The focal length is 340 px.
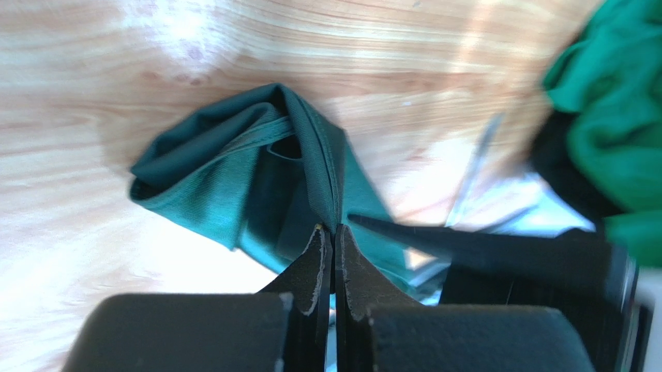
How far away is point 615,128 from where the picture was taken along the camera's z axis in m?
0.386

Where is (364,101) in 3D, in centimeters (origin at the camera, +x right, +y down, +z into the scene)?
(1.8, -5.4, 20.5)

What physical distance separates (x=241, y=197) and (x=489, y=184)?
37.5cm

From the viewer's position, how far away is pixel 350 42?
0.172 m

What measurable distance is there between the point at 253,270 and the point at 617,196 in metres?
0.381

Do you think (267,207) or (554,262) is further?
(267,207)

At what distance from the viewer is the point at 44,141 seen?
4.59 inches

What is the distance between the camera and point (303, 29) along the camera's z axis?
15.2cm

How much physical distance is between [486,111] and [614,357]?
23.8 centimetres

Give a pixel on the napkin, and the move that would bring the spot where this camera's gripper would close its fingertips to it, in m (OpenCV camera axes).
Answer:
[233,178], offset (-0.050, -0.024, 0.018)

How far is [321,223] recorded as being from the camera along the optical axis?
14.3 centimetres

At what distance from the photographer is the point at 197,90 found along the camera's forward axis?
13.9 centimetres

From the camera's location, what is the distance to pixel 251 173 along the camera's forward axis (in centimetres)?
17.3

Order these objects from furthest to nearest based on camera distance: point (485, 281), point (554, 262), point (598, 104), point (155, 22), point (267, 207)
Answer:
point (598, 104), point (267, 207), point (485, 281), point (554, 262), point (155, 22)

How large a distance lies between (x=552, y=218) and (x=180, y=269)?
81.6 centimetres

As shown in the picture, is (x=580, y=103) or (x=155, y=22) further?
(x=580, y=103)

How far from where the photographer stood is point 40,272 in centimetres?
14.4

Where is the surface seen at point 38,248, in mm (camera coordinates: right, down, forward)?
(-123, 24, 137)
